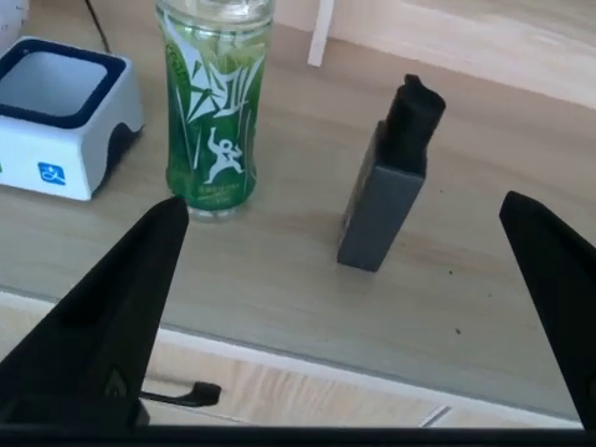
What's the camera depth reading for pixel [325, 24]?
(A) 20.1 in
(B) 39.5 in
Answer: (A) 20.1 in
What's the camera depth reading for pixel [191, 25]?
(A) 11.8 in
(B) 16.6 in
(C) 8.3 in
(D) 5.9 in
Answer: (C) 8.3 in
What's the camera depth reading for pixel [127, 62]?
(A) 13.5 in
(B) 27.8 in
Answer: (A) 13.5 in
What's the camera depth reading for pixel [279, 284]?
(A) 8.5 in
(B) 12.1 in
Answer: (B) 12.1 in
